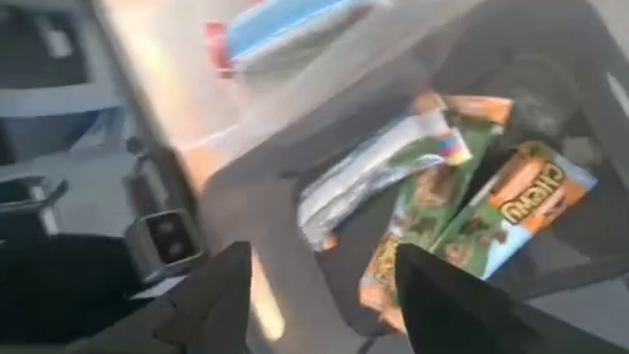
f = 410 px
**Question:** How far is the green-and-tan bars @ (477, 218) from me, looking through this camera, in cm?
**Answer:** 19.9 cm

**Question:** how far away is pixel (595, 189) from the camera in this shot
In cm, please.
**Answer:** 20.1 cm

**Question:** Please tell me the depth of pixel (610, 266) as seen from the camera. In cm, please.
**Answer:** 20.0 cm

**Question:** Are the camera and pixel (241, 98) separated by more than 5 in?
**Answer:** Yes

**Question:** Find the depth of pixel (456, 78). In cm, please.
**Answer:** 21.9 cm

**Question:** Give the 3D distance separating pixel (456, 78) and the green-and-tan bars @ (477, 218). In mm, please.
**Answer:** 74 mm

